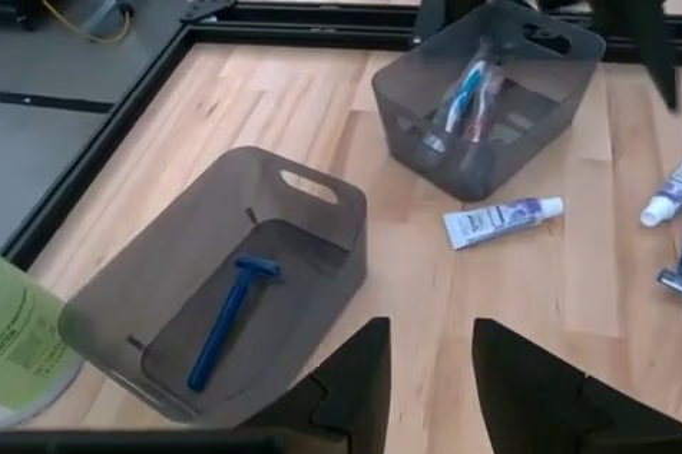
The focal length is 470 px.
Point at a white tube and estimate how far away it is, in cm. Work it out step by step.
Pixel: (489, 222)
Endpoints: (447, 233), (561, 198)
Apparent span = sqrt((561 - 447)**2 + (233 - 198)**2) = 119 px
Physical span ~ 10.4 cm
Distance = focal length * physical span / apparent span = 470 * 10.4 / 119 = 41.1 cm
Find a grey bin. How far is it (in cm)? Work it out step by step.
Pixel: (552, 59)
Endpoints: (440, 31), (540, 149)
Apparent span = sqrt((540 - 440)**2 + (149 - 31)**2) = 155 px
Physical span ~ 15.8 cm
Distance = focal length * physical span / apparent span = 470 * 15.8 / 155 = 47.9 cm
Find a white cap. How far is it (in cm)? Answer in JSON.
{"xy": [661, 209], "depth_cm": 39.2}
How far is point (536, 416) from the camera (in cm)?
7.0
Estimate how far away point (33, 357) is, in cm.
32.3
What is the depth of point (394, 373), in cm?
34.8
